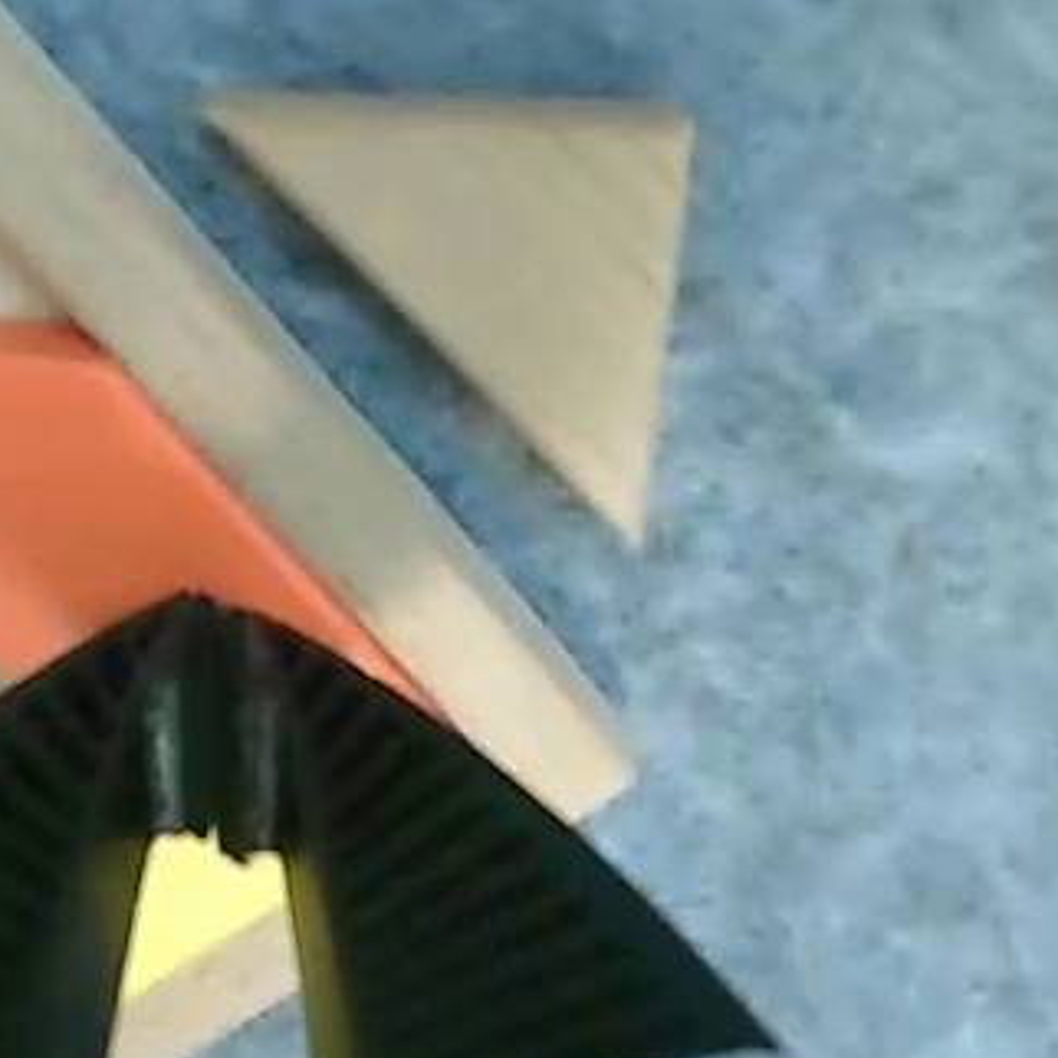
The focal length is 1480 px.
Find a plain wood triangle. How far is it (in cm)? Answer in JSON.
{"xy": [494, 248], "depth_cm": 10.6}
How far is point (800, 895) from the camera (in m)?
0.139
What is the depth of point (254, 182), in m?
0.114
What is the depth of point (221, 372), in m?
0.112
